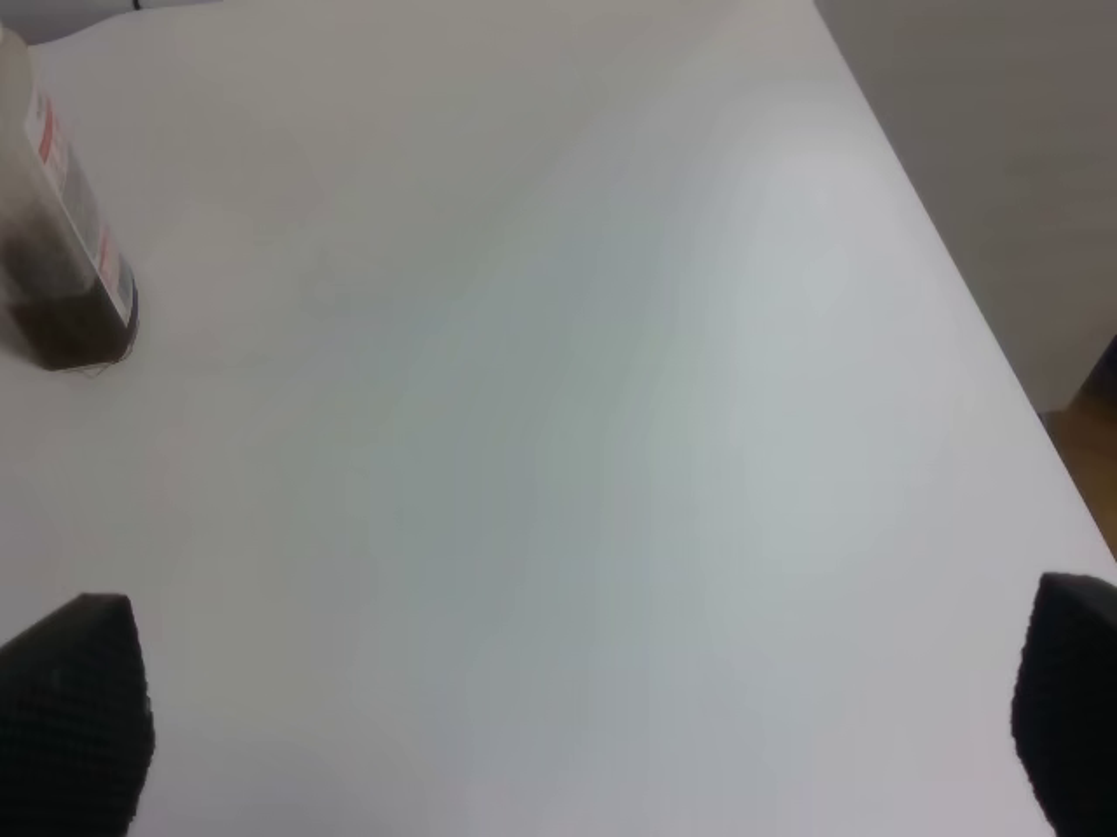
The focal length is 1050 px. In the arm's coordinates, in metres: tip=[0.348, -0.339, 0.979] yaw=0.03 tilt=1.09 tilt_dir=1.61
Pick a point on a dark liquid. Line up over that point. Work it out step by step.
Dark liquid: pixel (68, 321)
Spot straight below the gripper: below the picture
Error right in the picture ~ -0.202 m
Error up in the picture ~ 0.255 m
Picture right, in the arm's axes = (cos(yaw), sin(yaw)) = (cos(0.03), sin(0.03)) = (1.000, 0.030)
Picture up, in the arm's axes = (-sin(yaw), cos(yaw)) = (-0.030, 1.000)
Move = error right * picture right + error up * picture up = -0.202 * (1.000, 0.030) + 0.255 * (-0.030, 1.000) = (-0.210, 0.249) m
New position = tip + move = (0.348, -0.339) + (-0.210, 0.249) = (0.138, -0.090) m
Length of the move = sqrt((-0.210)**2 + 0.249**2) = 0.326 m
Lined up to begin with (within 0.02 m)? 0.326 >= 0.02, so no
